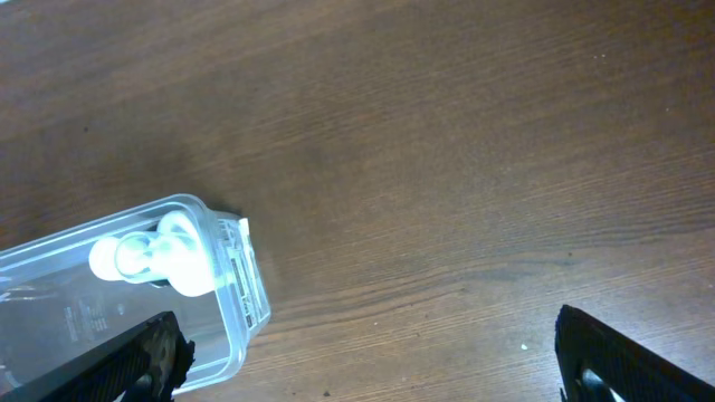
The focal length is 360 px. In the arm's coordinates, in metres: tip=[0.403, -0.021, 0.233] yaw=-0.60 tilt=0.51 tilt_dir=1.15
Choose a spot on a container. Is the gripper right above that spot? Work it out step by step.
Container: pixel (68, 310)
Spot straight below the gripper: (381, 257)
Offset right in the picture ~ -0.317 m
Offset up in the picture ~ -0.059 m
Picture right, in the arm's axes = (cos(yaw), sin(yaw)) = (cos(-0.60), sin(-0.60)) = (0.825, -0.565)
Picture up, in the arm's axes = (-sin(yaw), cos(yaw)) = (0.565, 0.825)
Move = offset right * picture right + offset up * picture up = -0.317 * (0.825, -0.565) + (-0.059) * (0.565, 0.825) = (-0.295, 0.130) m
Goal = tip + move = (0.403, -0.021) + (-0.295, 0.130) = (0.108, 0.109) m
Length of the move = sqrt((-0.295)**2 + 0.130**2) = 0.322 m
Lined up (within 0.02 m)? 0.322 >= 0.02, so no
